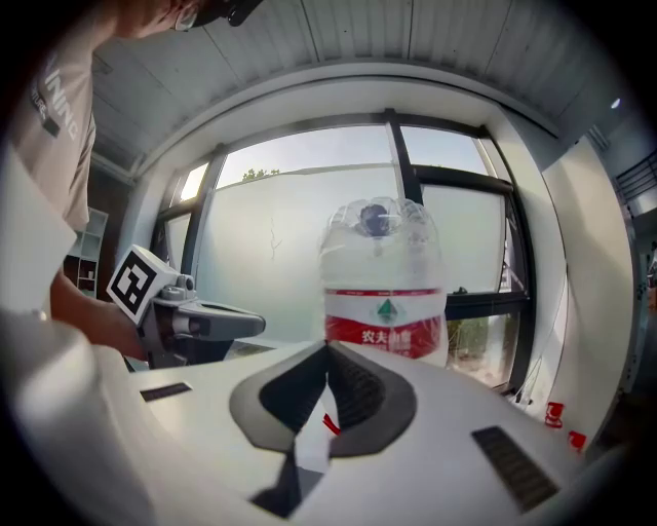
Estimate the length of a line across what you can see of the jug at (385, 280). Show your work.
Actual span ≈ 20.0 cm
Edge pixels: (321, 282), (444, 279)
Apparent span = √((444 - 321)² + (282 - 279)²) = 123 px
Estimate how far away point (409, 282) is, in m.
0.20
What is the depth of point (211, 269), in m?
1.06
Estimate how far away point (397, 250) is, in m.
0.21
